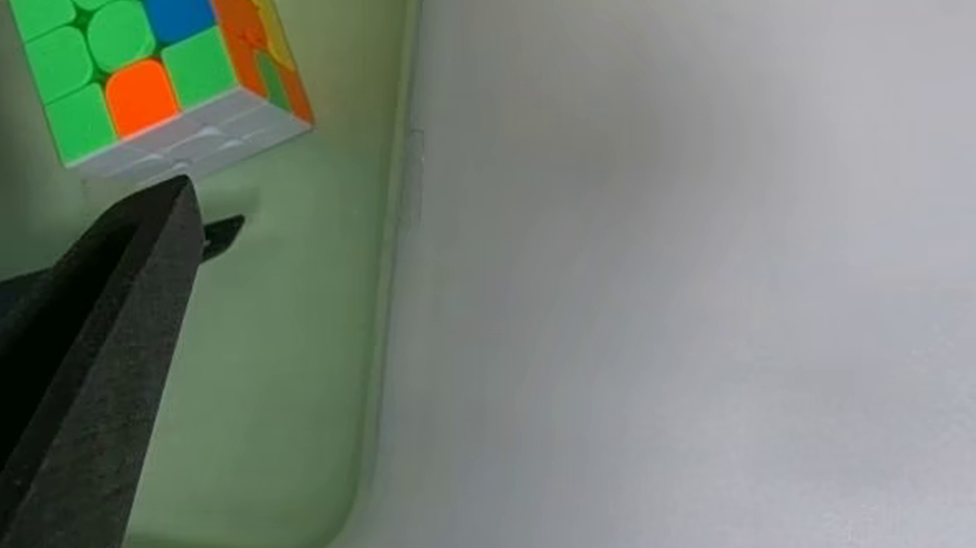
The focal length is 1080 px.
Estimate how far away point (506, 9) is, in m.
0.330
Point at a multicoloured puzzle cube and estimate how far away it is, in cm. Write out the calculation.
Position in the image: (168, 85)
Edges: (38, 96), (273, 7)
Size in pixels = √((273 - 38)² + (96 - 7)²) = 251 px
Real size ≈ 7.2 cm
Depth = focal length × real size / size in pixels = 1080 × 7.2 / 251 = 31.0 cm
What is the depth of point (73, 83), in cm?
28.7
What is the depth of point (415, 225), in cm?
32.9
